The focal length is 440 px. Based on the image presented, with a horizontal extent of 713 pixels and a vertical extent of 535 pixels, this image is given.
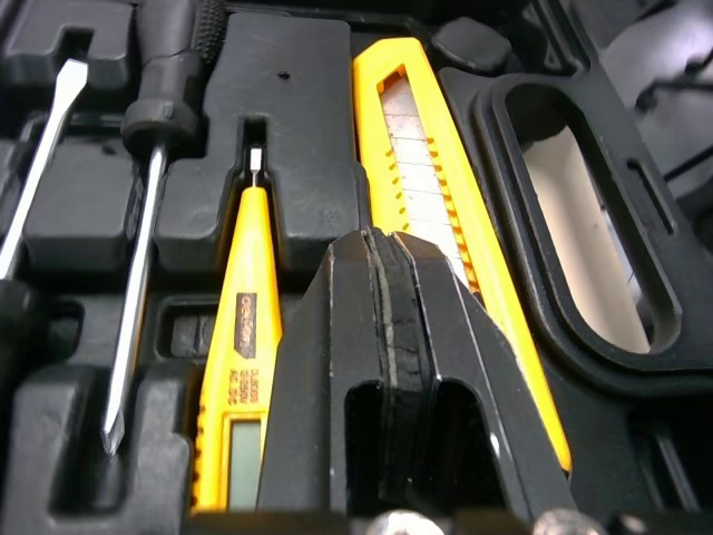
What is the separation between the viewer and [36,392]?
0.080 metres

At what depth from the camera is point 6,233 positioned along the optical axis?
0.096 m

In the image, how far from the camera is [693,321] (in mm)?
108

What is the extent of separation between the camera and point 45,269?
99 millimetres

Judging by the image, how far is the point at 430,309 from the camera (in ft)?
0.215

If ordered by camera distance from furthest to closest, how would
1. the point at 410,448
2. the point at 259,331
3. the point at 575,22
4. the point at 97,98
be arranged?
the point at 575,22 → the point at 97,98 → the point at 259,331 → the point at 410,448

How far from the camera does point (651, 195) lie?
0.430ft

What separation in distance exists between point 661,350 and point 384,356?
0.267 ft

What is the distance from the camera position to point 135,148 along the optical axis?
118 mm

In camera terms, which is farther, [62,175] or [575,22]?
[575,22]

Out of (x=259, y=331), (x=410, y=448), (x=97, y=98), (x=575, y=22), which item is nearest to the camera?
(x=410, y=448)

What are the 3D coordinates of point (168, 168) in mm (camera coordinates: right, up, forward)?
(-49, 25, 112)

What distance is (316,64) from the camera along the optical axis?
0.451 feet

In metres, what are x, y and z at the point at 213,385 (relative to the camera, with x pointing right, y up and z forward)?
(-0.029, -0.024, 0.087)

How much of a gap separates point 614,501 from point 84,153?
14.5cm

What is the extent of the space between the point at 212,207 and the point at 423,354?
0.067 meters

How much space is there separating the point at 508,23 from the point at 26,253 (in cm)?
18.9

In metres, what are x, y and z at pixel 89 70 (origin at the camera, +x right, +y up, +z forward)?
(-0.075, 0.055, 0.122)

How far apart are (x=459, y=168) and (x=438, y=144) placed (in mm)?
11

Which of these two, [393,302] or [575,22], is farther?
[575,22]

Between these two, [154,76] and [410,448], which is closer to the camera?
[410,448]

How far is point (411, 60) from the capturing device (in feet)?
0.468
